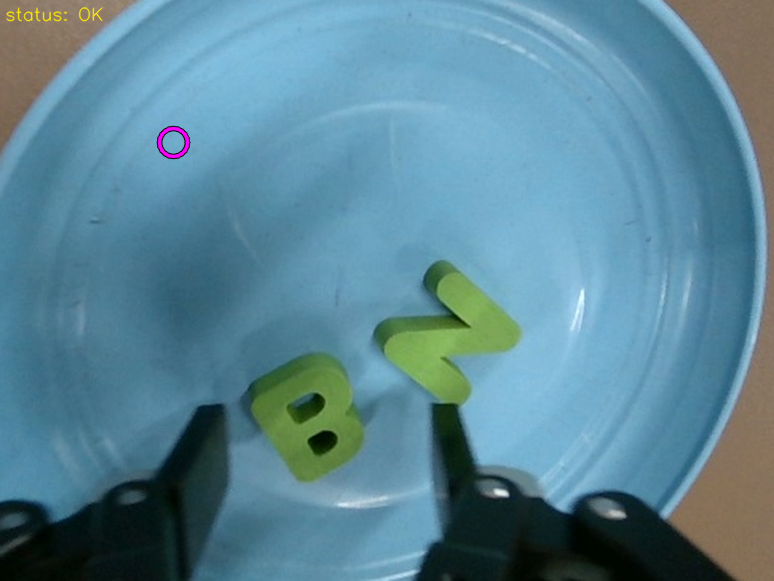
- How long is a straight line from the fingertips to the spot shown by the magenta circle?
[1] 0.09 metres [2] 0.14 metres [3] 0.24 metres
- 1
